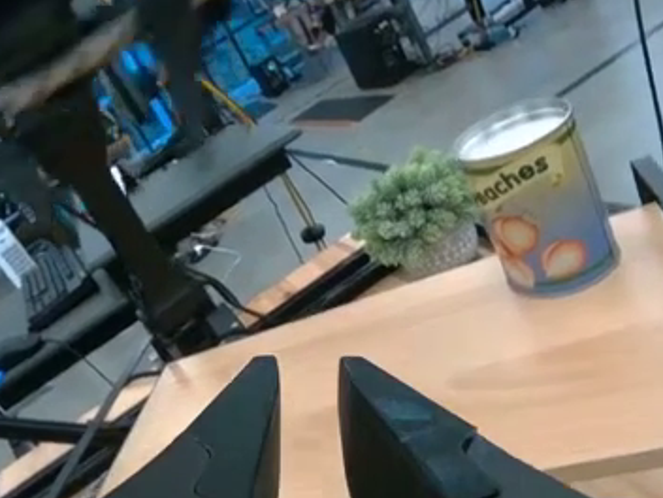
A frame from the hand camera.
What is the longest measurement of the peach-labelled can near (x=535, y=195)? about 11.5 cm
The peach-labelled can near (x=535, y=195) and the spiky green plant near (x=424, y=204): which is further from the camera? the spiky green plant
